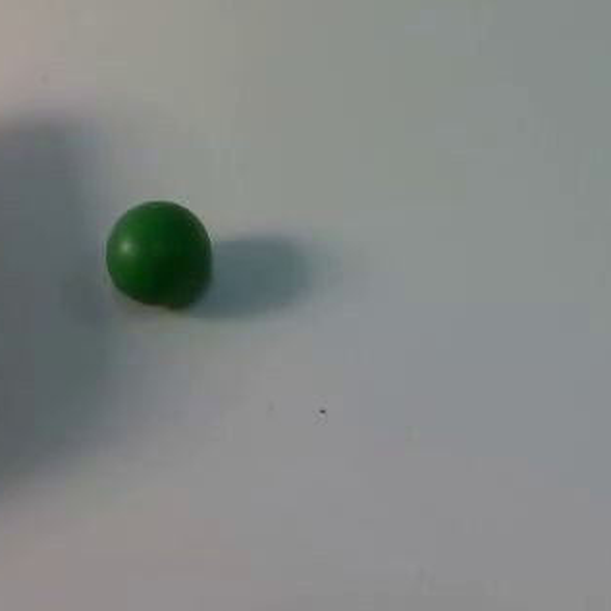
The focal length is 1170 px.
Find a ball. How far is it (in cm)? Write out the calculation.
Position in the image: (159, 255)
Endpoints: (106, 245), (212, 263)
Span in pixels = √((212 − 106)² + (263 − 245)²) = 108 px
Physical span ≈ 4.3 cm
Distance = focal length × physical span ÷ span in pixels = 1170 × 4.3 ÷ 108 = 46.6 cm
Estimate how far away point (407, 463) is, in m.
0.434
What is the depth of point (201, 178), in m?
0.543
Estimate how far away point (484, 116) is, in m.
0.544
